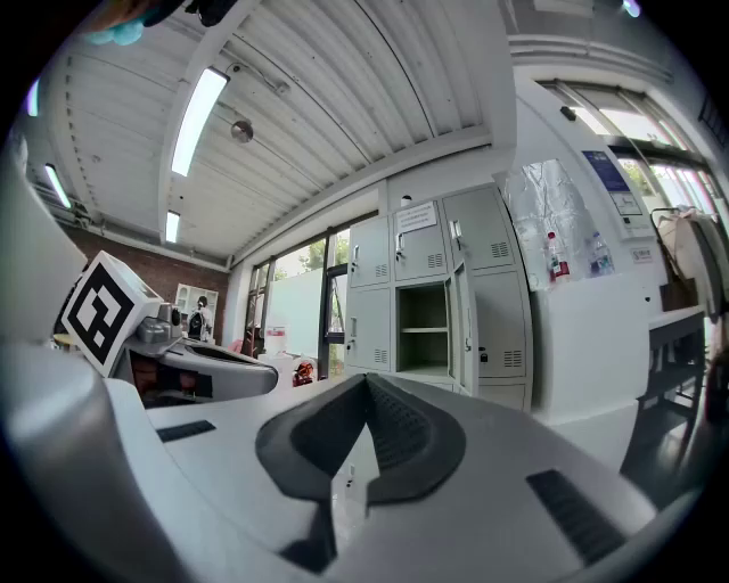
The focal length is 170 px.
What's the z-distance of pixel (215, 380) from the camera, in m?

0.10

Now determine: pixel (429, 263) or pixel (283, 182), which is farther from the camera?

pixel (283, 182)

How long would a straight line from pixel (429, 263) to pixel (272, 347) be, in m?

1.71

From the camera's point of view, is pixel (209, 319) or pixel (448, 165) farther away?

pixel (209, 319)

What distance is pixel (272, 347) from the camera at, in m?

1.64

Calculate the distance from pixel (209, 319) to pixel (283, 182). I need it in m.

3.65

